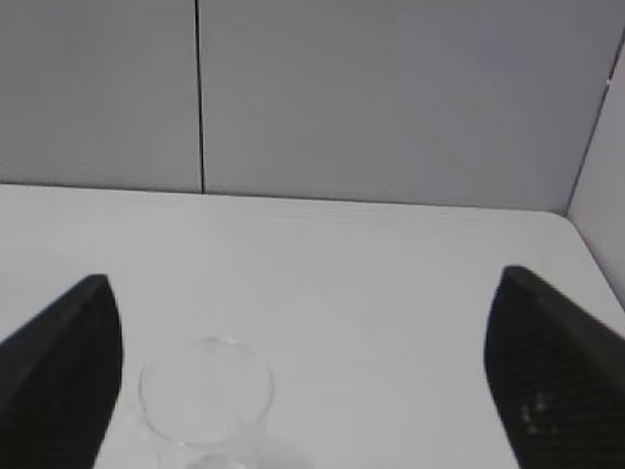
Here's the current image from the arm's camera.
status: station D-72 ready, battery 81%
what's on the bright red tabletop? tabletop's white, not red; there's a clear see-through object on it
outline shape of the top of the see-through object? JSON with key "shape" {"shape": "round"}
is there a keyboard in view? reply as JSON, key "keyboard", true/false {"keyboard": false}
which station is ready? D-72
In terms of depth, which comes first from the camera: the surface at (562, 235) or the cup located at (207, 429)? cup located at (207, 429)
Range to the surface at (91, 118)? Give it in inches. 24.3
